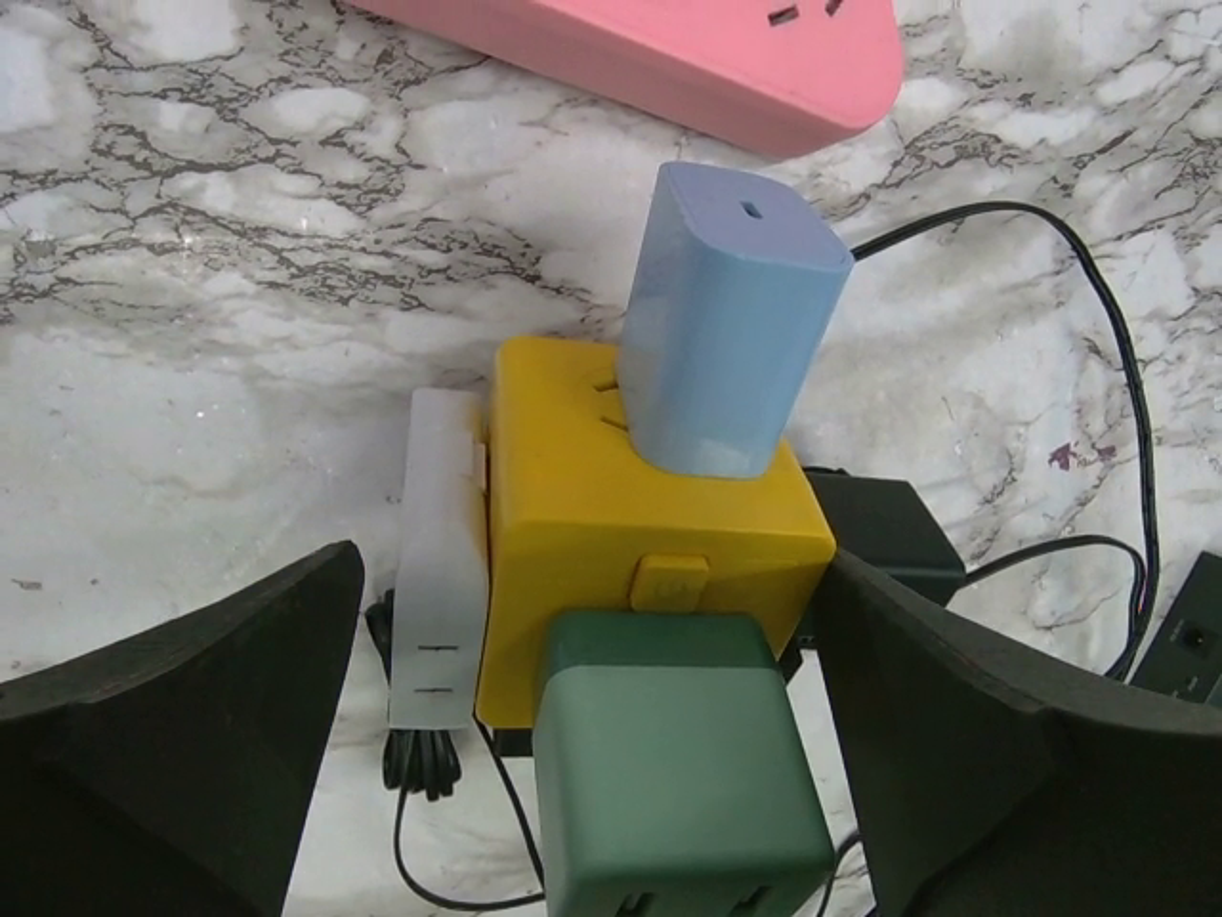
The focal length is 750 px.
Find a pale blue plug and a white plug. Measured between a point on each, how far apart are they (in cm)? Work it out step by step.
Pale blue plug: at (736, 316), depth ≈ 11.7 cm
White plug: at (440, 554), depth ≈ 13.3 cm
Gap across the image ≈ 6.4 cm
Depth gap = 13.3 - 11.7 = 1.6 cm
Distance = √(gap across the image² + depth gap²) = √(6.4² + 1.6²) = 6.6 cm
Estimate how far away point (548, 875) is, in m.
0.110
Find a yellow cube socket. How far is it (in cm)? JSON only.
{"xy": [573, 501], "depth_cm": 12.4}
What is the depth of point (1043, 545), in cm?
24.5
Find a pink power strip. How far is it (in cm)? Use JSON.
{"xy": [669, 58], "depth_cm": 14.6}
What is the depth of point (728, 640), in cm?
13.1
